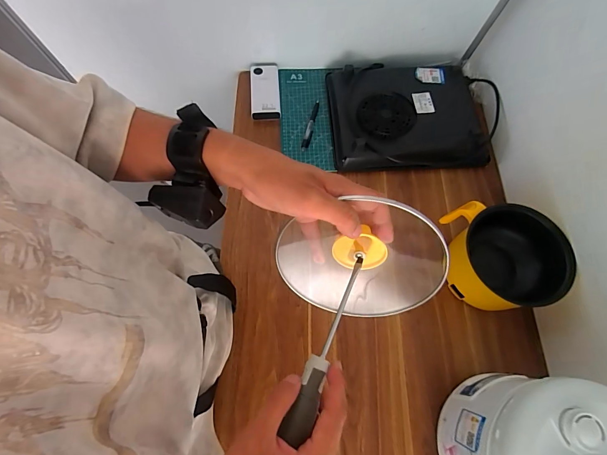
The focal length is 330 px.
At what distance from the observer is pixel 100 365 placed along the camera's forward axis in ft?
0.759

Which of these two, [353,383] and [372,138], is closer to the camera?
[353,383]

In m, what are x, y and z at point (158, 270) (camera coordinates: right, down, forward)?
(-0.146, 0.044, 0.335)

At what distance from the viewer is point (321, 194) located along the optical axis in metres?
0.260

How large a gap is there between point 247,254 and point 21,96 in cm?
46.0

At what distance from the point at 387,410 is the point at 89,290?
0.509 meters

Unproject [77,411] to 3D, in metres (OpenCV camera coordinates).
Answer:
(-0.154, 0.125, 0.227)

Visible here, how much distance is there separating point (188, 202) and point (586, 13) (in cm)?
79.7

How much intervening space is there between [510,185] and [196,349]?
0.723 m

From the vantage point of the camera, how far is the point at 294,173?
267 millimetres

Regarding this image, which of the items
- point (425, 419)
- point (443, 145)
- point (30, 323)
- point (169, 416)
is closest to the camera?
point (30, 323)

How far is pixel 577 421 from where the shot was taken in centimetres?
36.5

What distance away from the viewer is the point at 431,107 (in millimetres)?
741

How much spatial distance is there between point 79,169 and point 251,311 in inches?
16.45

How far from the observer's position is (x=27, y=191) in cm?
22.0

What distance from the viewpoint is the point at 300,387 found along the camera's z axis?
0.918 feet

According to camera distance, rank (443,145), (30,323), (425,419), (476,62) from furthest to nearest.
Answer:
(476,62) > (443,145) > (425,419) > (30,323)

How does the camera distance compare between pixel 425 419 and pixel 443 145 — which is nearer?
pixel 425 419

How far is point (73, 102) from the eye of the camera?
0.870 feet

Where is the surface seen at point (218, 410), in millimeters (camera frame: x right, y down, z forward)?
(-140, 300, 546)

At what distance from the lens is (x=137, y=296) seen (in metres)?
0.293

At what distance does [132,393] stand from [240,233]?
1.431ft

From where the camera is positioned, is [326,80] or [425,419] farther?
[326,80]
